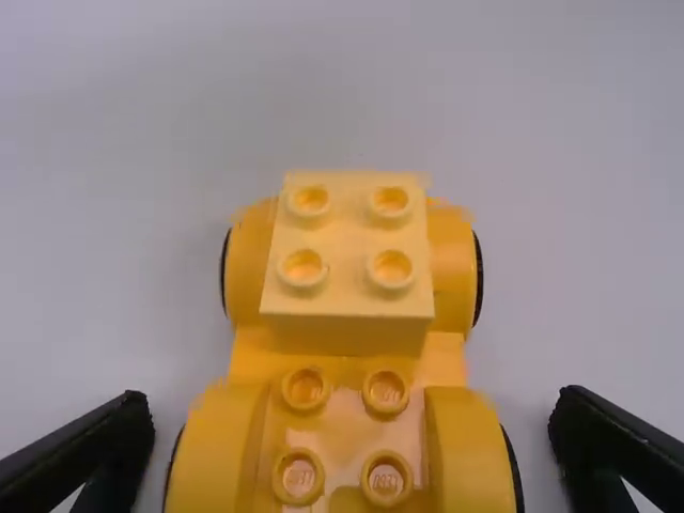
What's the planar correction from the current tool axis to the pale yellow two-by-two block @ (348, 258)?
Left 0.001 m, up 0.036 m.
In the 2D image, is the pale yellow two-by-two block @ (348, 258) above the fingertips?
Yes.
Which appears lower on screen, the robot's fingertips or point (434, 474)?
Point (434, 474).
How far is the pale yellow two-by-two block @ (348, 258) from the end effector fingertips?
0.037 m.
